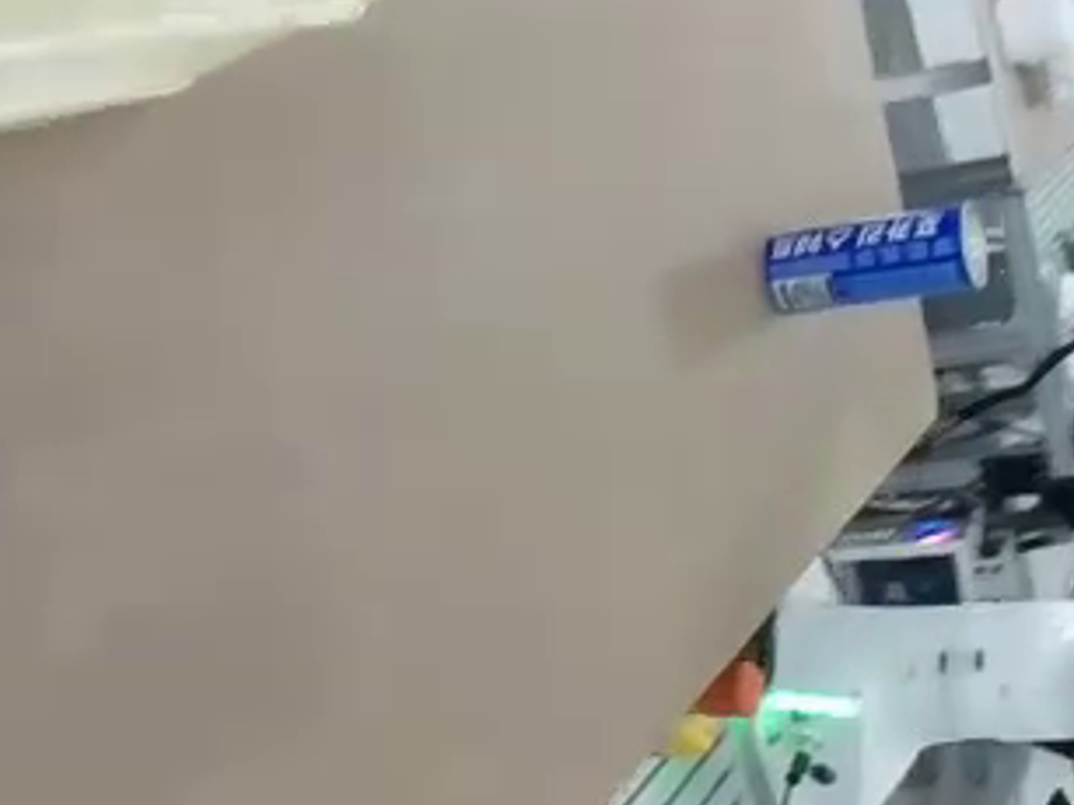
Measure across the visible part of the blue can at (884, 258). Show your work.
Actual size ≈ 14.0 cm
Edges: (768, 273), (993, 244)
Size in the image = sqrt((993 - 768)^2 + (273 - 244)^2) = 227 px
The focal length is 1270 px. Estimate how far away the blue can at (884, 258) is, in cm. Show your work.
Distance from the camera = focal length * actual size / size in the image = 1270 * 14.0 / 227 = 78.3 cm
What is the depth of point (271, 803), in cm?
39.7
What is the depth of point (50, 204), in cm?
33.0
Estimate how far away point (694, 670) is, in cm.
66.0
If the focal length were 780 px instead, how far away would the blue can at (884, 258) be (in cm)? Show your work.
Distance from the camera = focal length * actual size / size in the image = 780 * 14.0 / 227 = 48.1 cm
